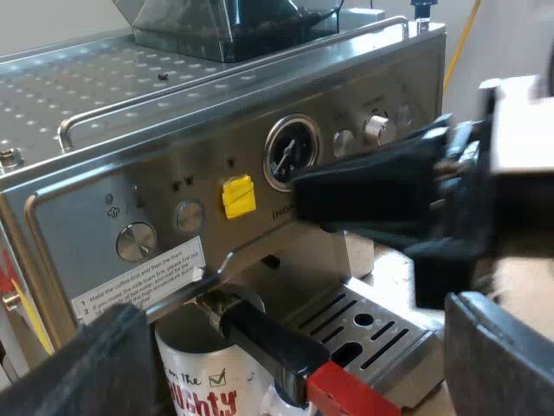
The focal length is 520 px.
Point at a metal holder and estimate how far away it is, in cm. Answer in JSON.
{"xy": [268, 341], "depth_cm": 28.7}
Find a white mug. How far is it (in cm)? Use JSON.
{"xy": [203, 386], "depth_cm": 36.4}
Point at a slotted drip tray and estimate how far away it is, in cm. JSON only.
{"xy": [363, 324], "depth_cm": 51.4}
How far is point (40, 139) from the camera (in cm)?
23.6
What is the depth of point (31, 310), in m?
0.241
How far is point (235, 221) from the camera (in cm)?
28.7
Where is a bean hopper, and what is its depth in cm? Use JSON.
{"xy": [216, 22], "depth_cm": 33.1}
